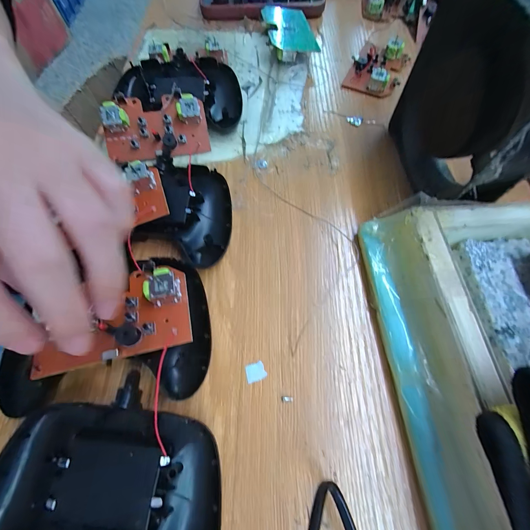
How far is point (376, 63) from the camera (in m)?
0.287
